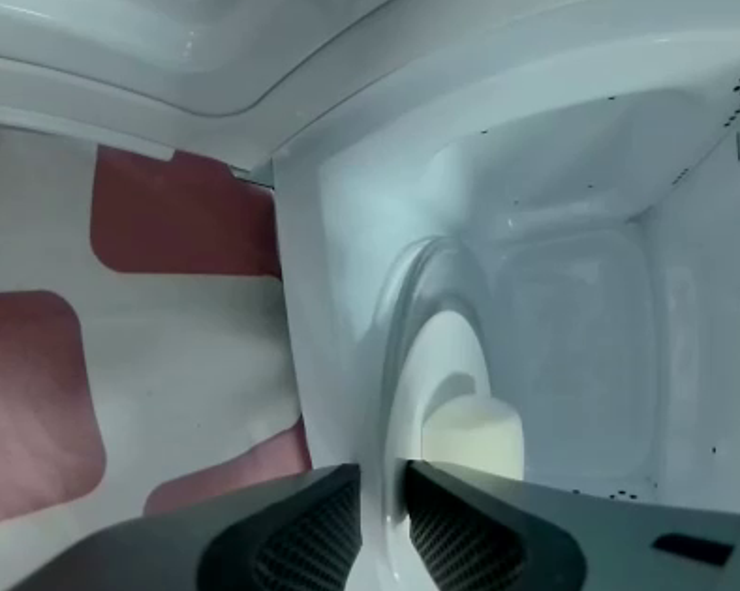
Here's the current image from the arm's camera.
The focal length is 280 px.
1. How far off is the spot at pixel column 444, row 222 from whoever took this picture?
0.192 m
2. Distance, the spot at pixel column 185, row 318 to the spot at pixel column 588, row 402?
0.351 m
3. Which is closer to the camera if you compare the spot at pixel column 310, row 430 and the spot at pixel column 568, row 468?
the spot at pixel column 310, row 430
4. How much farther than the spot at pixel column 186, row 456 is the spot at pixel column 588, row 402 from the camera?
0.154 m
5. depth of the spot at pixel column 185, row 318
0.101 m
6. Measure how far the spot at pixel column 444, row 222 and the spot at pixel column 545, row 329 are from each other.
0.180 m
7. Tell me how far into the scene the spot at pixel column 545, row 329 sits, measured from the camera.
0.273 m
